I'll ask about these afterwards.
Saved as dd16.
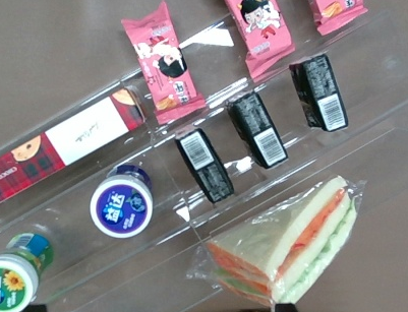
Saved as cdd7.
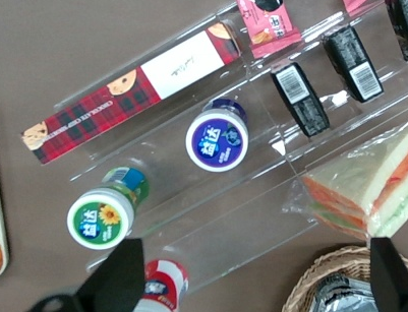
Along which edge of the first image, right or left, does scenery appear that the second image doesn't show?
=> right
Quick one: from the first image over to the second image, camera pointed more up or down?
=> down
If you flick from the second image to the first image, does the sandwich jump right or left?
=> left
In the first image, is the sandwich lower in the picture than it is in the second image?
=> yes
